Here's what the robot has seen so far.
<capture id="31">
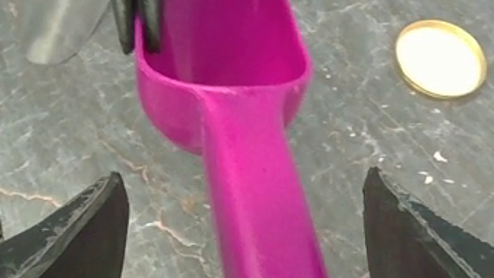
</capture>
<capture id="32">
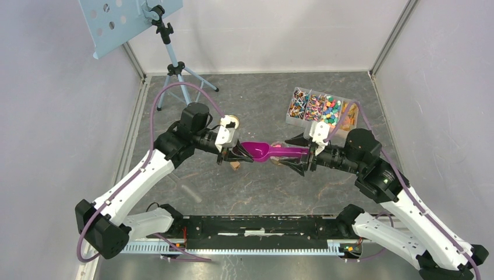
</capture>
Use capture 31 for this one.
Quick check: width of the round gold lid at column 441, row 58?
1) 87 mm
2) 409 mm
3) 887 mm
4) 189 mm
1) 87 mm
